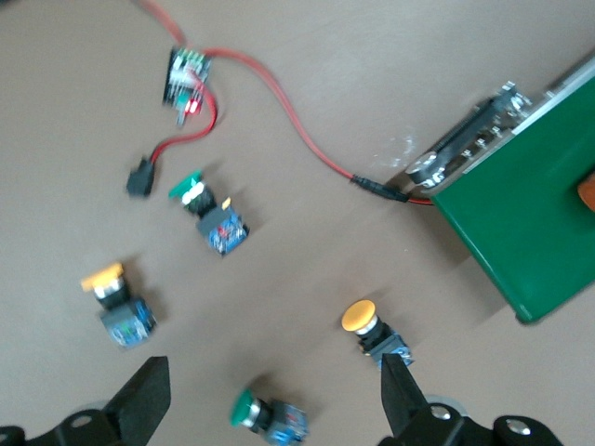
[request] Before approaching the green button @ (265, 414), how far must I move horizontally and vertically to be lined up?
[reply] 0.027 metres to the left, then 0.152 metres down.
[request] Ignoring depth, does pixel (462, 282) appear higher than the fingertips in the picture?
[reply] Yes.
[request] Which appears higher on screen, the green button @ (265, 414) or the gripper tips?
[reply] The gripper tips.
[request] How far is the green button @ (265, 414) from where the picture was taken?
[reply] Roughly 0.374 metres.
